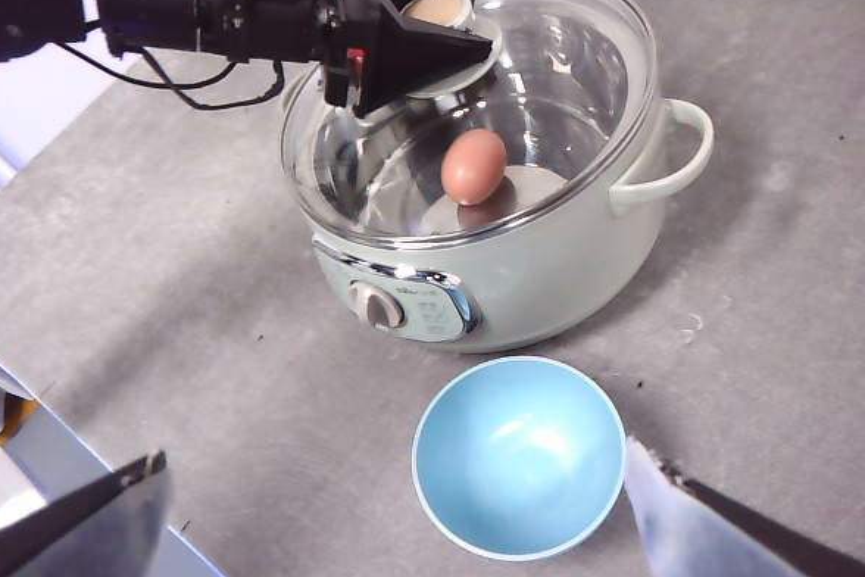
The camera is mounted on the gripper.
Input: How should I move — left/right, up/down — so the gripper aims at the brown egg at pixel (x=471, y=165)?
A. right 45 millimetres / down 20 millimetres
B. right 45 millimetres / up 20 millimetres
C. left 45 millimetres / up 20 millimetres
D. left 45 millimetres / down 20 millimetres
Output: B
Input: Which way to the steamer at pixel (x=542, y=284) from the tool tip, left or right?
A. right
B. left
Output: A
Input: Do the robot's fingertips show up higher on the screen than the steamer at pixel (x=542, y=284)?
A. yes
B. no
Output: B
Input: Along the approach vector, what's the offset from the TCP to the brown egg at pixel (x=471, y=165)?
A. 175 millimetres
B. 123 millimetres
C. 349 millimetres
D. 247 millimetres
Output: C
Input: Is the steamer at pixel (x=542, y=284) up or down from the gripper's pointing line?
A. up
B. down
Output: B
